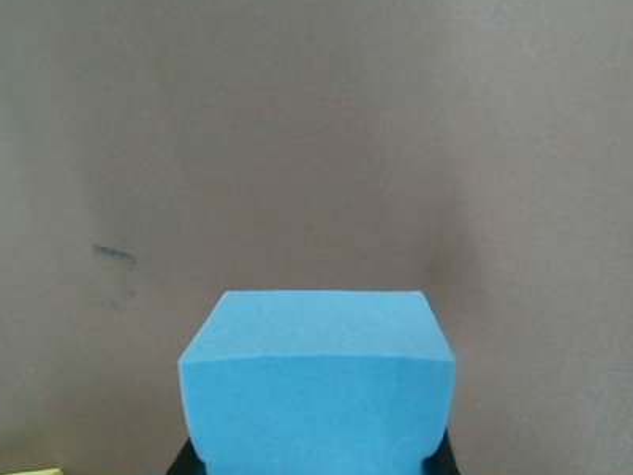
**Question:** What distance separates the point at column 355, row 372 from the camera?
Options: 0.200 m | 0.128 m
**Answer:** 0.128 m

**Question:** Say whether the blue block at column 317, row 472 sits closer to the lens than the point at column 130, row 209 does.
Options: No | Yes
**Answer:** Yes

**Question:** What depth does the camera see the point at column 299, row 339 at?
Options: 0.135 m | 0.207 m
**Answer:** 0.135 m

